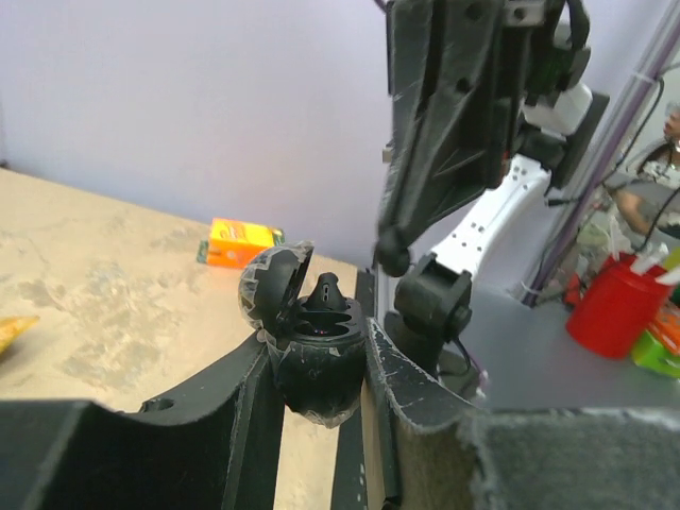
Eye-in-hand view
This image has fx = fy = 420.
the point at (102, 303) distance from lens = 510mm
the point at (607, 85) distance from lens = 637mm
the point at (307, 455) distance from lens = 405mm
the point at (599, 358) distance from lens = 690mm
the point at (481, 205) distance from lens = 509mm
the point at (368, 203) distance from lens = 762mm
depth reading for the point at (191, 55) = 671mm
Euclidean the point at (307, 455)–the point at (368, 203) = 469mm
